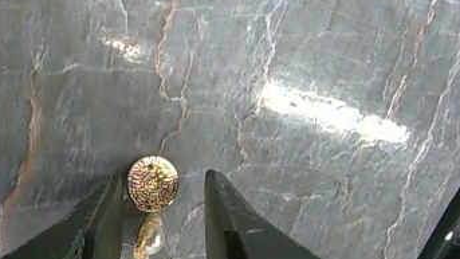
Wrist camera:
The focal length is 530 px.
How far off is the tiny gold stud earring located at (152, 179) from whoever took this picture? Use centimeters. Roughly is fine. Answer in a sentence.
The image puts the tiny gold stud earring located at (152, 179) at a depth of 15 centimetres.
